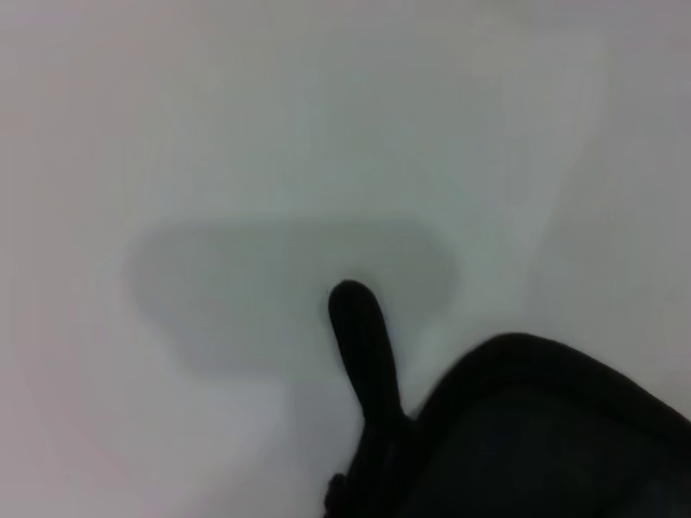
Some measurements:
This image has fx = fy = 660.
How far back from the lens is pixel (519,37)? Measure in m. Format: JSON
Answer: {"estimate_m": 0.236}
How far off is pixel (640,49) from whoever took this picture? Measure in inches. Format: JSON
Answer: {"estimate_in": 9.2}
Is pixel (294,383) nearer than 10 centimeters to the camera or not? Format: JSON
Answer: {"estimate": false}
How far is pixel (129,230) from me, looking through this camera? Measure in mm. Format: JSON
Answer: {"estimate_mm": 223}
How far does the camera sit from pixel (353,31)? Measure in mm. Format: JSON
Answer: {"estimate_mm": 238}
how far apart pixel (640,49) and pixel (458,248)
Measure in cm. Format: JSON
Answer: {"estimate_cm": 9.8}
